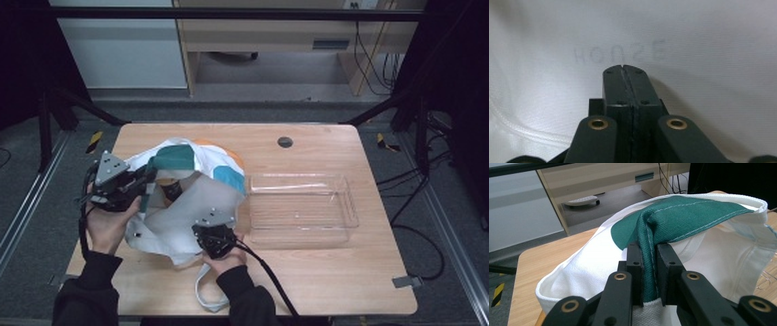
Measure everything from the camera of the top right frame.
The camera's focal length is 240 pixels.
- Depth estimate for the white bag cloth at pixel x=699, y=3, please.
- 12.5 centimetres.
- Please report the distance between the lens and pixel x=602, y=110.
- 9.0 centimetres.
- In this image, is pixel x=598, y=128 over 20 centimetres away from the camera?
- No.
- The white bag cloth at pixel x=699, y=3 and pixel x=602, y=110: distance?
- 7.6 centimetres.
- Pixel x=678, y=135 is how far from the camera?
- 6.9 centimetres.
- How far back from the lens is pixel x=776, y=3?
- 12.1 centimetres.
